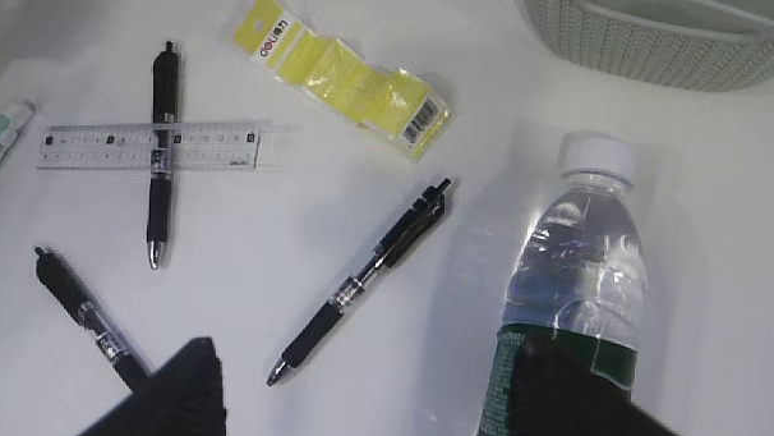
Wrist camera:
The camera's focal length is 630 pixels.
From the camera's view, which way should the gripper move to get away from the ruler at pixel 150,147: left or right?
right

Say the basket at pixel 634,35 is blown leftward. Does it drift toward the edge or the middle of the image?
the middle

